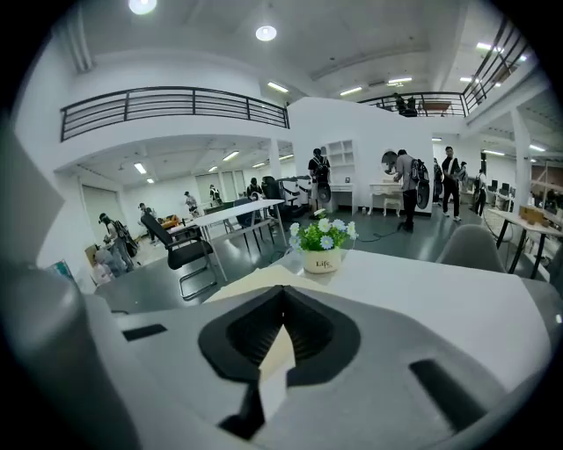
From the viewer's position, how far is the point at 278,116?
12.767 ft

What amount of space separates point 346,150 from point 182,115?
401.5 cm

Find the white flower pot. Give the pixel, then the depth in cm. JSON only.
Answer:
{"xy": [322, 261], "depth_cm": 38.7}

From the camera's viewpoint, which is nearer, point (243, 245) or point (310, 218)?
point (243, 245)

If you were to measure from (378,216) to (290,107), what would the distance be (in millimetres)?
4453

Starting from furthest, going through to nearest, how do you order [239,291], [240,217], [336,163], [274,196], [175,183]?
[175,183] → [336,163] → [274,196] → [240,217] → [239,291]

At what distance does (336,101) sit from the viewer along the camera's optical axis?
2774 millimetres

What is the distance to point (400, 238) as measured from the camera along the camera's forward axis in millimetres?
1743

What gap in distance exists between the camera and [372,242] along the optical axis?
1840 millimetres

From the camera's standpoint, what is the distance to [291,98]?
4.313 m

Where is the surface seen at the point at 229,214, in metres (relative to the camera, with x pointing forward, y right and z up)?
(1.524, -0.644, 0.062)

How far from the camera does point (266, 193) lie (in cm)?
259.8

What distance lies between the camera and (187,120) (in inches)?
83.08

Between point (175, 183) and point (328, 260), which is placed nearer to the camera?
point (328, 260)

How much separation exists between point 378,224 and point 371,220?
10.88 inches

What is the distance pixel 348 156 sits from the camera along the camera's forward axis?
3.117 meters

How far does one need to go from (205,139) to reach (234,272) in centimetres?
329.0

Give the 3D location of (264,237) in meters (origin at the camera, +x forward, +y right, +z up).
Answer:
(2.623, -0.372, -0.355)
